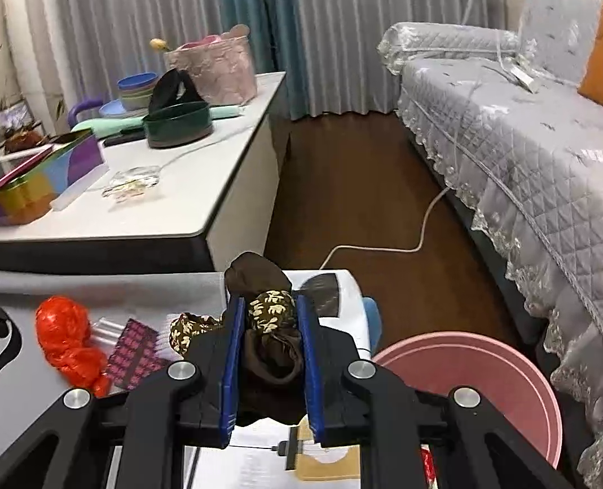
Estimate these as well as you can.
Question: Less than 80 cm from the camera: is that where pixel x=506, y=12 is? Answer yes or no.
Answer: No.

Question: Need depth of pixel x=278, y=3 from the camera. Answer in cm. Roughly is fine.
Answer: 164 cm.

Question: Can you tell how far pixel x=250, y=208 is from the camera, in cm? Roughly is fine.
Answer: 61 cm.

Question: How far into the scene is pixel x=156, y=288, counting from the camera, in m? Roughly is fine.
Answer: 0.37 m.

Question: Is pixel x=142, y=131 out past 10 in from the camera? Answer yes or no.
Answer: Yes.

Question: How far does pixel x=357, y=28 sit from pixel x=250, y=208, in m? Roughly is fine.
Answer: 1.73 m.

